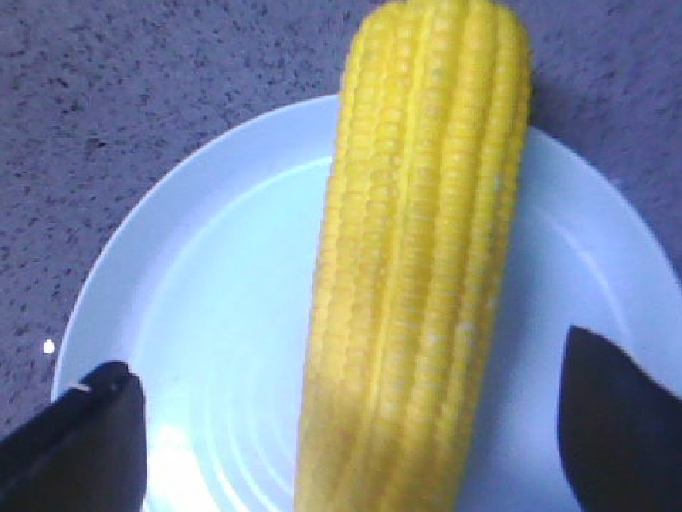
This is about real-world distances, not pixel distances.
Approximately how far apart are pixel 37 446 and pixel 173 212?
14.8 centimetres

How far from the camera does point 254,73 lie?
25.6 cm

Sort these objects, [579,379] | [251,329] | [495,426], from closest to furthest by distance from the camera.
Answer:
1. [579,379]
2. [495,426]
3. [251,329]

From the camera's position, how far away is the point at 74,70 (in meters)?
0.27

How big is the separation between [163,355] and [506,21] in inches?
5.71

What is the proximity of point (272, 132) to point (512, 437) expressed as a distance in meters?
0.12

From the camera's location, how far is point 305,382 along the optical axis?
185 mm

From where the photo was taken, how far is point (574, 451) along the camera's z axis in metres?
0.11

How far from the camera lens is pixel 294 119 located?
22.5 cm

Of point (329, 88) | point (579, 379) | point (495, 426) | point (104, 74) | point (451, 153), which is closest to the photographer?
point (579, 379)

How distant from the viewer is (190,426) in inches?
8.70

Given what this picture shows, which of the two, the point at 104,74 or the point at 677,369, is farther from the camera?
the point at 104,74

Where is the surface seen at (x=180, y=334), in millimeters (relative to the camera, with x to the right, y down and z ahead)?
(-52, 25, 229)

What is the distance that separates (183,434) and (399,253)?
9.9cm

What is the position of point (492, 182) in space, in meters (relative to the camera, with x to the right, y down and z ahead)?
(0.037, -0.018, 0.168)

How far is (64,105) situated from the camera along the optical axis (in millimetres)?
269

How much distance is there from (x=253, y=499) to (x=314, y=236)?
0.08m

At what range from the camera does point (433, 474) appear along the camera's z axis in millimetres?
171

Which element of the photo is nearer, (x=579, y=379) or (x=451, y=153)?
(x=579, y=379)

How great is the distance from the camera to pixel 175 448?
22.0 cm

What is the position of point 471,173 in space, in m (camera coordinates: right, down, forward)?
(0.031, -0.020, 0.166)

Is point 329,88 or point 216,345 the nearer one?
point 216,345

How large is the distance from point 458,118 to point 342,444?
0.08 metres
